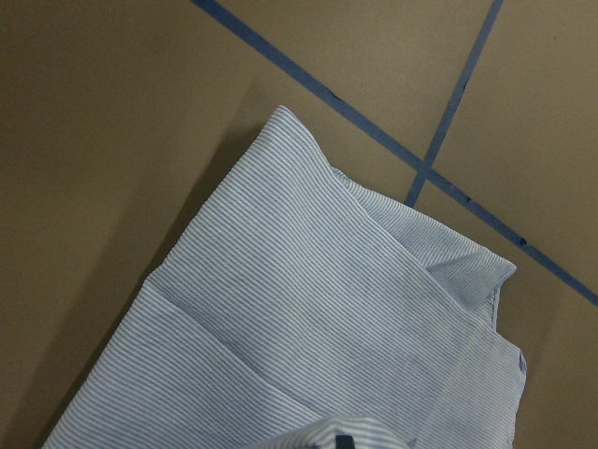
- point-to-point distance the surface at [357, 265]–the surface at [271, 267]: 3 inches
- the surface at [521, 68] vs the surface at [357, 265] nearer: the surface at [357, 265]
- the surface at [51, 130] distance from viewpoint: 9 inches
